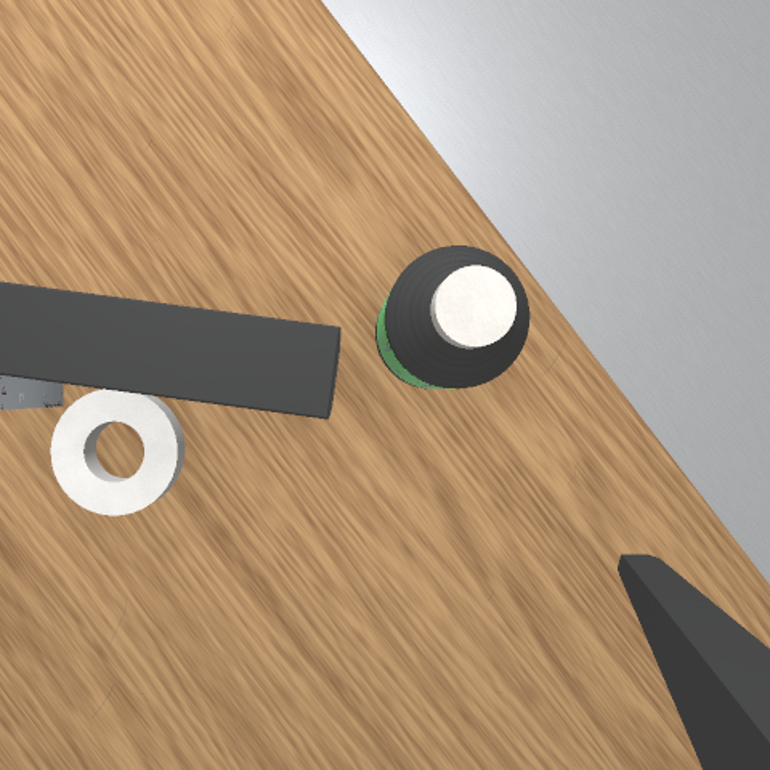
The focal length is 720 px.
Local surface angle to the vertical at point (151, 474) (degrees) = 90
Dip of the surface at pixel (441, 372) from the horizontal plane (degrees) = 56
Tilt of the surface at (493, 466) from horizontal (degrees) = 0
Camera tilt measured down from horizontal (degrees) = 86
